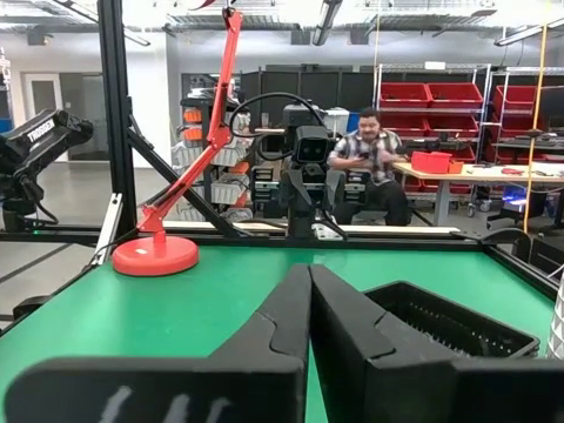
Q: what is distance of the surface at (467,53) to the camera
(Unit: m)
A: 5.05 meters.
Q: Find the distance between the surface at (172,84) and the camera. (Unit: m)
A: 5.16 meters.
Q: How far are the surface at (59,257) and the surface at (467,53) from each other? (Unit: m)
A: 5.32 meters.
